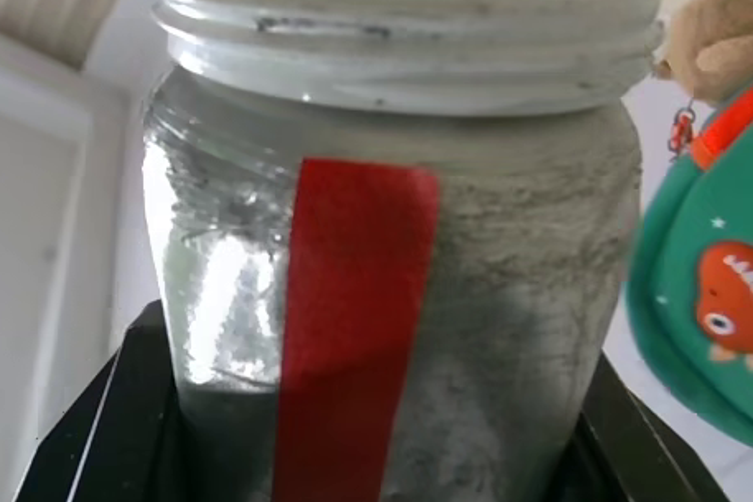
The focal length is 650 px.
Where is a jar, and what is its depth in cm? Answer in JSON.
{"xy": [391, 144], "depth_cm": 5.4}
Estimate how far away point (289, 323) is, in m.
0.06
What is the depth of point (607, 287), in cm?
6.0
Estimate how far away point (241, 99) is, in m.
0.06
